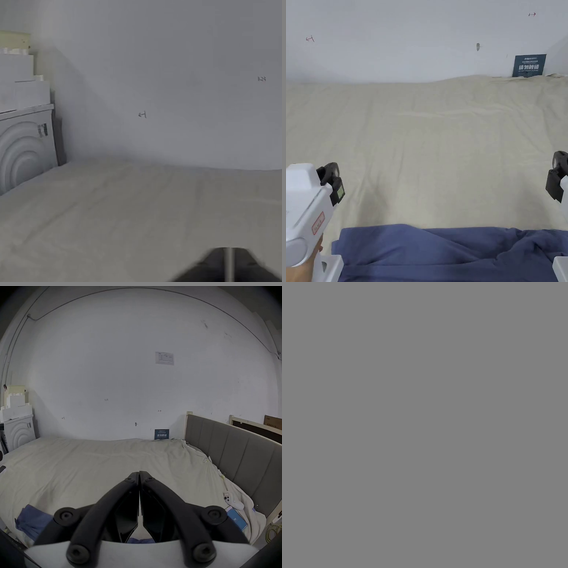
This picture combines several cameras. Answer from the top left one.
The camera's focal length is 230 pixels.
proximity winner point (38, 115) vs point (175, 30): point (175, 30)
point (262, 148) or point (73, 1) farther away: point (73, 1)
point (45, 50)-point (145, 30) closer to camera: point (145, 30)
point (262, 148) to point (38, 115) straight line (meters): 1.297
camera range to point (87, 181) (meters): 1.029
